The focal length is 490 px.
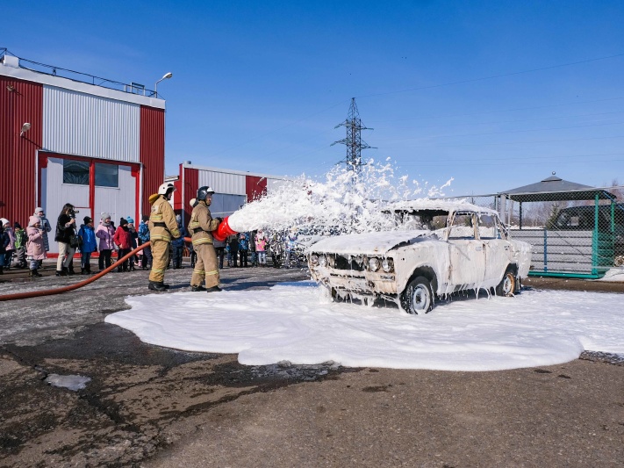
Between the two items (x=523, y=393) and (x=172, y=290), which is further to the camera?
(x=172, y=290)

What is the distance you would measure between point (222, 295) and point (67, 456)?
611cm

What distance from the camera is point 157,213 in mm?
9199

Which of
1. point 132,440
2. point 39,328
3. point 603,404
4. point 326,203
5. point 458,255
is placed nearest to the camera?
point 132,440

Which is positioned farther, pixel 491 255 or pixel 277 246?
pixel 277 246

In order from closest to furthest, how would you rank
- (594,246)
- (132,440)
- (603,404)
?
(132,440)
(603,404)
(594,246)

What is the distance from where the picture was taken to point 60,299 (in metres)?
8.50

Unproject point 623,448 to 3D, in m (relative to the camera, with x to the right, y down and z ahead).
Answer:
(1.77, 1.22, 2.83)

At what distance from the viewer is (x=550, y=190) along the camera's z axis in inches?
573

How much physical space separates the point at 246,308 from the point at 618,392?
4.90m

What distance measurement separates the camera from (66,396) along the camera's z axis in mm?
3598

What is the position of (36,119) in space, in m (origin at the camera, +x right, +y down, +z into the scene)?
(-11.60, -4.80, 20.41)

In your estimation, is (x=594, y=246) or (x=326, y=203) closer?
(x=326, y=203)

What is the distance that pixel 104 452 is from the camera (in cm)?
270

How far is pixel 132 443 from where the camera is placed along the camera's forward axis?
281 cm

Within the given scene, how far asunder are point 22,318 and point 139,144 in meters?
18.6

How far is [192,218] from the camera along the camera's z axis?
9213 mm

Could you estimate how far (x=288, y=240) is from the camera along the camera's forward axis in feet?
42.8

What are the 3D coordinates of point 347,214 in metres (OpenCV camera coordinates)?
(0.67, -0.36, 9.20)

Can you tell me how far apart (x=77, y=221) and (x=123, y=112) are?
5678mm

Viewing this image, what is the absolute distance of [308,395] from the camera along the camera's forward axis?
366cm

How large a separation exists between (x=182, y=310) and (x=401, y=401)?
4544 mm

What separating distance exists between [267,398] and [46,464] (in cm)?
150
